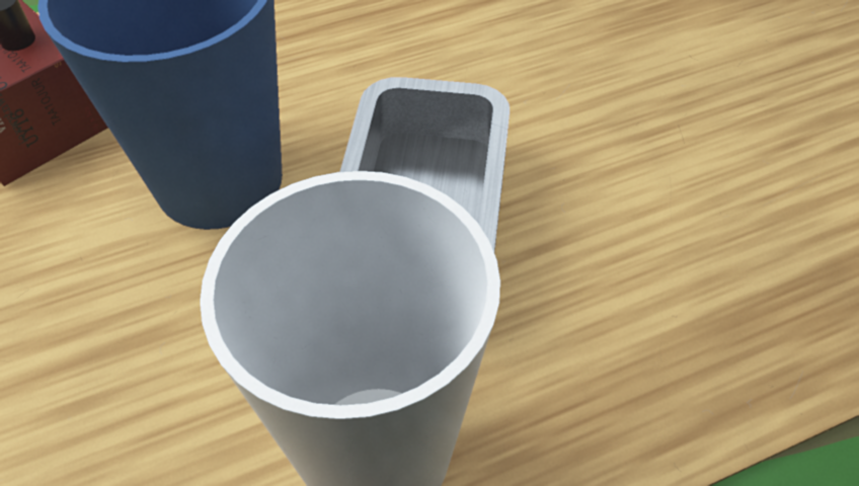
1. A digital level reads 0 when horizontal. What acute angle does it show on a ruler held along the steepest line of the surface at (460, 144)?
Roughly 1 degree
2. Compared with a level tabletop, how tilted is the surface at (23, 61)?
Roughly 0 degrees
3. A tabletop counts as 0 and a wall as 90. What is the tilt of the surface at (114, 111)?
Roughly 83 degrees
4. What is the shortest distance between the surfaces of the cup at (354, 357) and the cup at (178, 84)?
Roughly 0.07 m
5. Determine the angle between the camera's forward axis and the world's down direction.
Roughly 38 degrees
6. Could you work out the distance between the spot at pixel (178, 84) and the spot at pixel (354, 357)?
Roughly 0.11 m
